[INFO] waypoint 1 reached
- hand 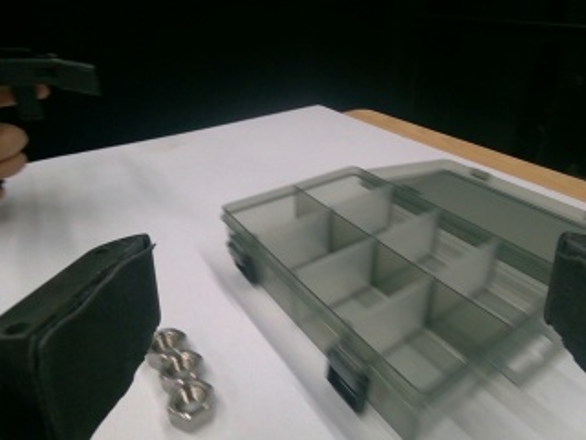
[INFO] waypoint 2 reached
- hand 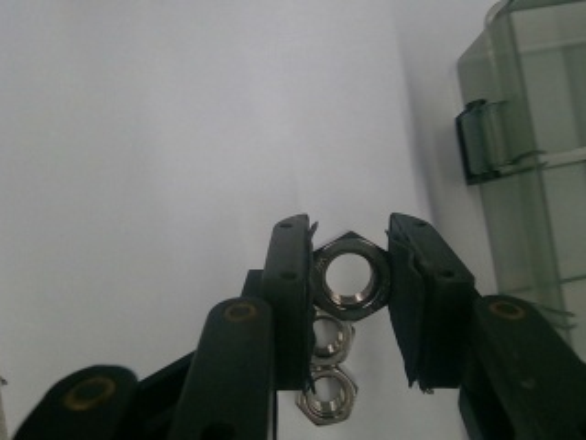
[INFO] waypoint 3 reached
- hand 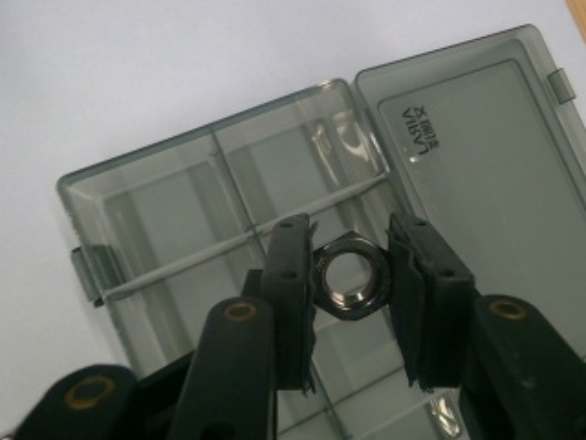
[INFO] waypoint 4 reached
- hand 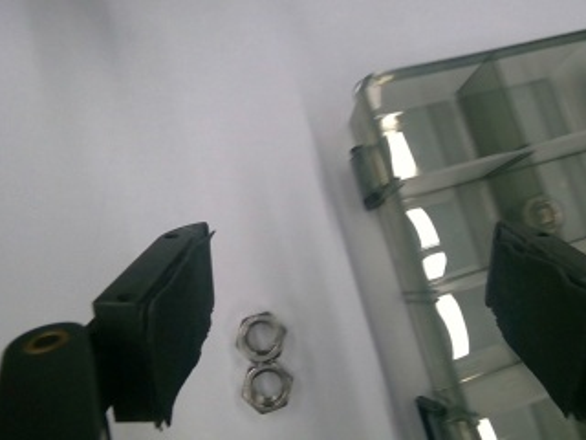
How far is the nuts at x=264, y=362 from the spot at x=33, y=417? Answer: 5.5 in
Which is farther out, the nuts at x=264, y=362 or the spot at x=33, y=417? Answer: the nuts at x=264, y=362
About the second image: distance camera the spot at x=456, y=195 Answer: 6.1 in
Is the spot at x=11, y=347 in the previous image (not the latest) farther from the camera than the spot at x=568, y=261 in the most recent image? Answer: yes
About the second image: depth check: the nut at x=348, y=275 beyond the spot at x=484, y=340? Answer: yes
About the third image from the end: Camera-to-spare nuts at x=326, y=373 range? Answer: 5.6 in
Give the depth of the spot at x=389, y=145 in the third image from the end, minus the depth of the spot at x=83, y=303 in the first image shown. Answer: 3.6 in
